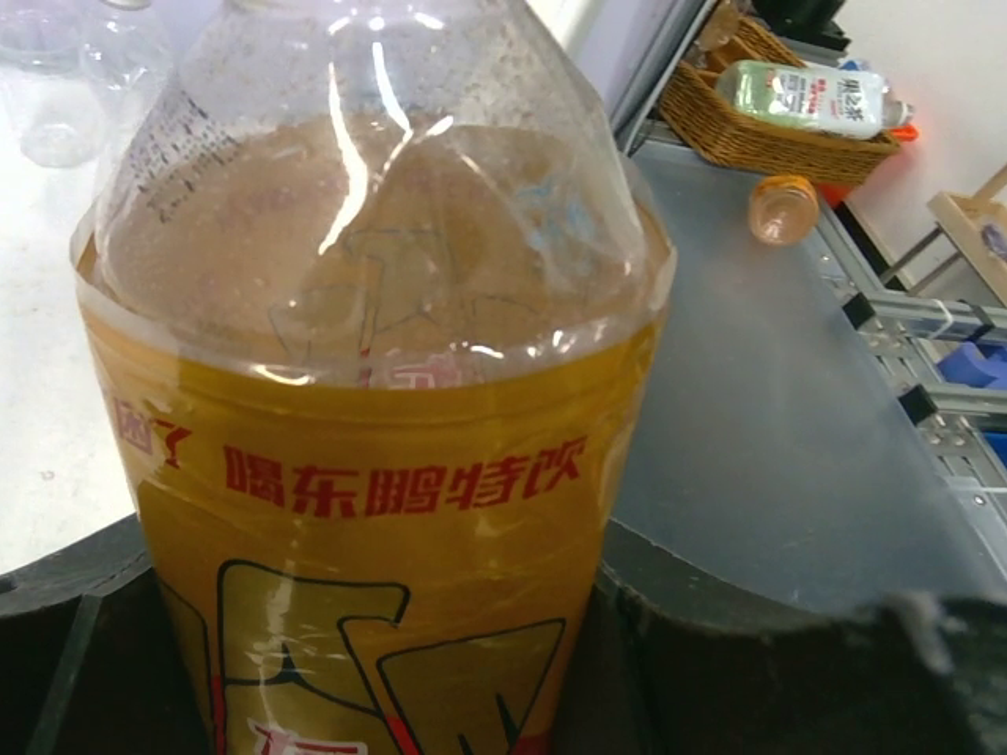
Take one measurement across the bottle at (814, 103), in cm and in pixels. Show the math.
Physical span ≈ 7.5 cm
Endpoints: (812, 130), (818, 68)
Span in pixels = sqrt((818 - 812)^2 + (130 - 68)^2) = 62 px
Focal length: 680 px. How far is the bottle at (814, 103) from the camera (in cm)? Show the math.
Depth = focal length * physical span / span in pixels = 680 * 7.5 / 62 = 82.3 cm
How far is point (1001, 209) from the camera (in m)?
1.903
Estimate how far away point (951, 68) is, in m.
2.044
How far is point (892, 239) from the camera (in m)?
2.241
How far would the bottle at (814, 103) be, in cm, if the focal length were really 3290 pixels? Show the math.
Depth = focal length * physical span / span in pixels = 3290 * 7.5 / 62 = 398.0 cm
